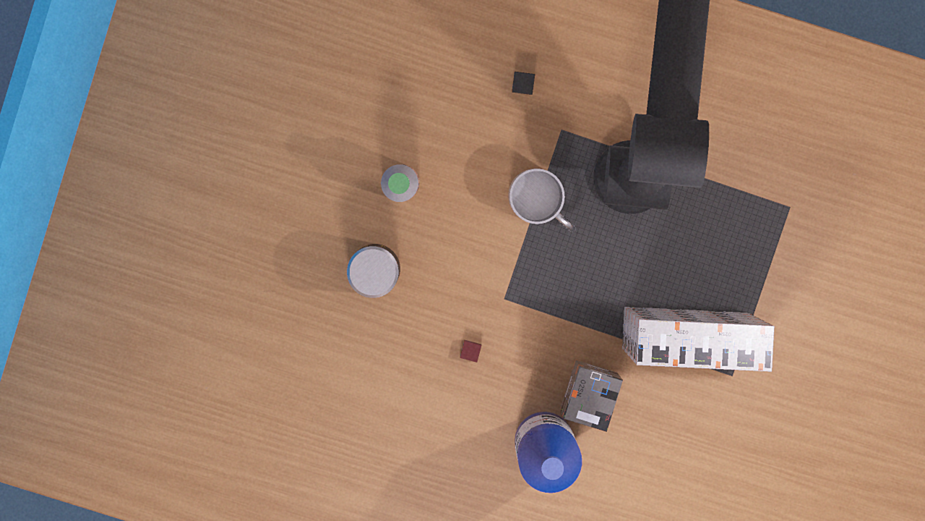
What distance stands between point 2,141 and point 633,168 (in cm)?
80.0

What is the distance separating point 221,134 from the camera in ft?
11.225

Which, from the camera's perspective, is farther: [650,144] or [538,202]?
[538,202]

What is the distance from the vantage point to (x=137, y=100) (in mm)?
3419

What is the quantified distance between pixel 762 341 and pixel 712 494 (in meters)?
0.378

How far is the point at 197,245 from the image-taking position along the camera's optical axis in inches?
134.97

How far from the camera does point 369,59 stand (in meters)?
3.417

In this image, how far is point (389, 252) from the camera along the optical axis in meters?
3.324

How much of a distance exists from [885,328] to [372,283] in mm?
766

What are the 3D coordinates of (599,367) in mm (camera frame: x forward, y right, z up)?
(3430, 202, -157)

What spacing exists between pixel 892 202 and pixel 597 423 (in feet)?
1.826

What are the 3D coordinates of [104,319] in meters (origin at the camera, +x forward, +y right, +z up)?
(3.433, -0.529, -0.087)

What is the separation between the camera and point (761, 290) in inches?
135.13

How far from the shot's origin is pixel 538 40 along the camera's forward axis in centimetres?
341.7

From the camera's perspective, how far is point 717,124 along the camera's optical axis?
3.422 metres

